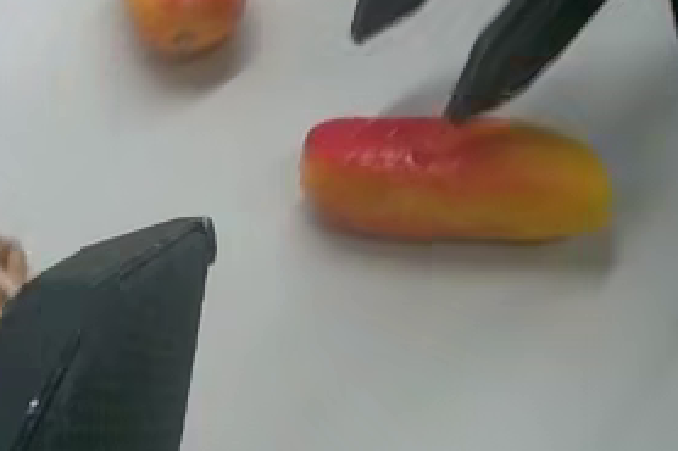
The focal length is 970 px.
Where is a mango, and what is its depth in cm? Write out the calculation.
Pixel: (423, 179)
Endpoints: (300, 176), (608, 183)
Apparent size = √((608 - 300)² + (183 - 176)²) = 308 px
Real size ≈ 11.0 cm
Depth = focal length · real size / apparent size = 970 · 11.0 / 308 = 34.6 cm
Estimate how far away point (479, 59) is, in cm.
33.9
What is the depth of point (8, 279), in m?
0.23
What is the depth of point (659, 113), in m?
0.42
